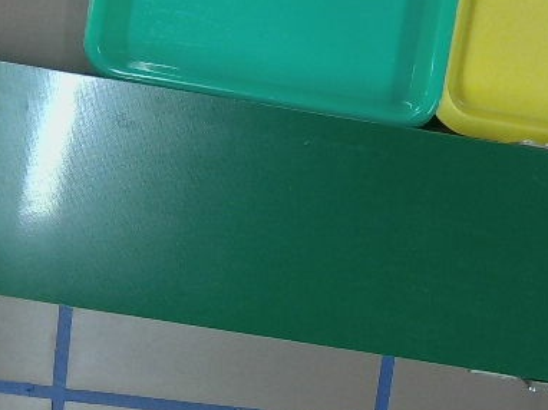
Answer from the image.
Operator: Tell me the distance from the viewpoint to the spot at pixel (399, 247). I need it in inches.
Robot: 16.8 in
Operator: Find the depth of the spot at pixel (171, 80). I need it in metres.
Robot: 0.483 m
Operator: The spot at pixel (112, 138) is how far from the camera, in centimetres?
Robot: 43.8 cm
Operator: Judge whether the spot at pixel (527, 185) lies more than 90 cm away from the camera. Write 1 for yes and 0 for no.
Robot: 0
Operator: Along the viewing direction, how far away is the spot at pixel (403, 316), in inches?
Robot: 16.8 in
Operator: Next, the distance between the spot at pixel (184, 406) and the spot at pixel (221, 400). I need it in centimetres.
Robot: 2.9 cm
